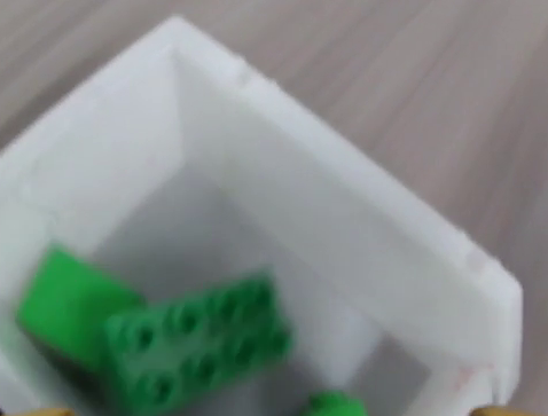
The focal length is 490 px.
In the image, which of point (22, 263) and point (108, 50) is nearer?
point (22, 263)

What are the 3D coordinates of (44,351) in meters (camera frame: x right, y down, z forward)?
(-0.080, 0.050, 0.148)

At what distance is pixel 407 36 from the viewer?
0.266 metres

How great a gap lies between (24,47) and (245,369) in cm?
21.5

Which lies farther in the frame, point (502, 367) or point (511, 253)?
point (511, 253)

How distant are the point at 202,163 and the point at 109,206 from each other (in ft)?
0.142

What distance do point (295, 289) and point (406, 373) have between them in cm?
6.0

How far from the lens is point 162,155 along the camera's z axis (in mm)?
193

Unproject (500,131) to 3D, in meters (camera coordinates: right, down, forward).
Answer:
(0.128, -0.043, 0.246)

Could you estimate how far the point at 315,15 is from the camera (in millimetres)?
264

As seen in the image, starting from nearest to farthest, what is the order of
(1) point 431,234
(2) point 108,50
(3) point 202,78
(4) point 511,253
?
(1) point 431,234, (3) point 202,78, (4) point 511,253, (2) point 108,50

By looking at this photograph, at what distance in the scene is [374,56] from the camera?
0.838 feet

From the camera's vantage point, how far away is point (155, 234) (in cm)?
19.9

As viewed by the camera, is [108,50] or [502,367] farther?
[108,50]

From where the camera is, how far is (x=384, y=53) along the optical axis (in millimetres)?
258

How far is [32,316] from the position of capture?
0.479 ft

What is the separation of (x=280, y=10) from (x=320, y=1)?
0.027m

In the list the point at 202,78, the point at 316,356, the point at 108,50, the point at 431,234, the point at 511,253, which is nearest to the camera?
the point at 431,234

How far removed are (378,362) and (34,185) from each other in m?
0.148

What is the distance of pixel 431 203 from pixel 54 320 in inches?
6.77

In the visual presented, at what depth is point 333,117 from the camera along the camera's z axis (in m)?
0.235

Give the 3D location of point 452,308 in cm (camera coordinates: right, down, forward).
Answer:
(5.7, 3.2, 14.3)

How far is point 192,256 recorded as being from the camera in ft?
0.648
